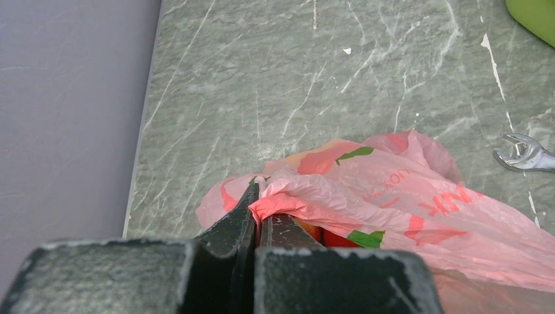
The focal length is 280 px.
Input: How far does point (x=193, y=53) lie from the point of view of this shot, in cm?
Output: 47.2 cm or so.
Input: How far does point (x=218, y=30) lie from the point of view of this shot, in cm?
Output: 47.6 cm or so.
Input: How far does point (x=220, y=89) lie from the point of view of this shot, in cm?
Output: 43.7 cm or so.
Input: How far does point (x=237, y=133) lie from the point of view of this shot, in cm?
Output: 40.8 cm or so.
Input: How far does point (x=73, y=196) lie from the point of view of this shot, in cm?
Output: 36.2 cm or so.
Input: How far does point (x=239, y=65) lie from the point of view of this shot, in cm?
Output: 44.4 cm or so.
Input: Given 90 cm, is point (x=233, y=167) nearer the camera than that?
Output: Yes.
